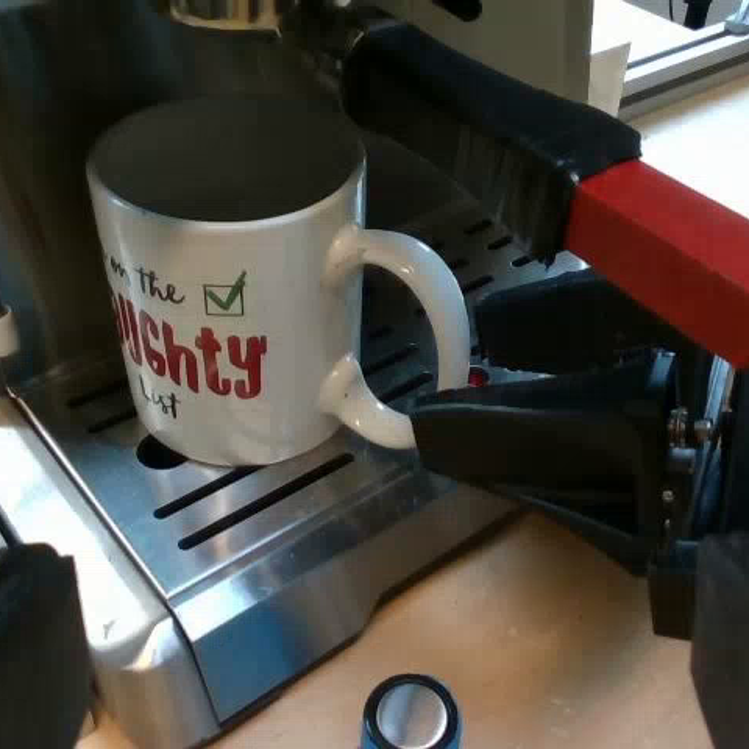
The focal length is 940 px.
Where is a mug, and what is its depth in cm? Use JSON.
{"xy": [225, 281], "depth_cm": 26.2}
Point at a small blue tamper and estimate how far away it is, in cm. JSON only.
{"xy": [409, 717], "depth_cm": 23.7}
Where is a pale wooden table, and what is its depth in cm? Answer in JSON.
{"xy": [560, 624], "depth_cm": 34.0}
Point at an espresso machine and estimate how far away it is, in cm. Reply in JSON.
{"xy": [38, 266], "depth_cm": 31.4}
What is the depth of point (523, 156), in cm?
19.0
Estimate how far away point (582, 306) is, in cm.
28.1
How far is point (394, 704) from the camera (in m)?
0.239
